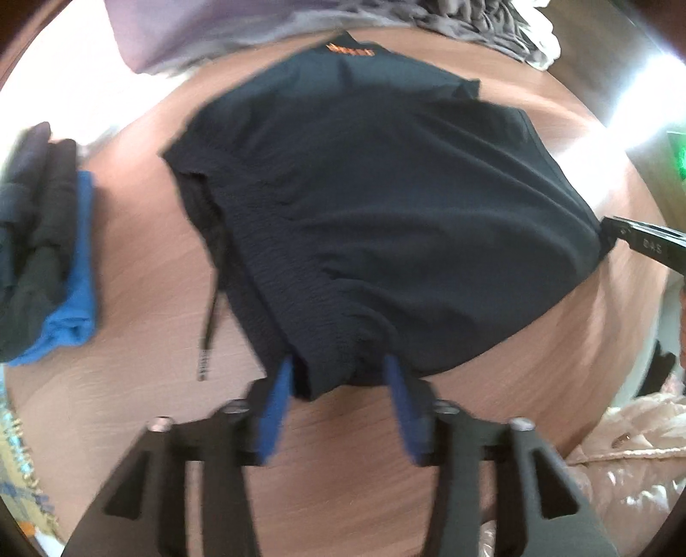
Q1. Distance from camera to the wooden table near [142, 265]: does it exceed 90 millimeters?
A1. yes

Q2. Please report the distance between the lens and the drawstring near [210, 309]. Report lengths in millimeters. A rough figure will do.
A2. 145

Q3. Distance between the spot at pixel [503, 205] and the wooden table near [142, 265] please
Report lengths in millimeters. A rough figure will do.
A3. 267

Q4. The spot at pixel [165, 166] or the spot at pixel [526, 324]: which one is farther away from the camera?
A4. spot at pixel [165, 166]

Q5. Along the viewing direction, how far away is the spot at pixel [501, 141] in millimeters? A rough figure will do.
A5. 176

Q6. distance from camera to the spot at pixel [145, 389] in millimeters? A rough figure will do.
A6. 130

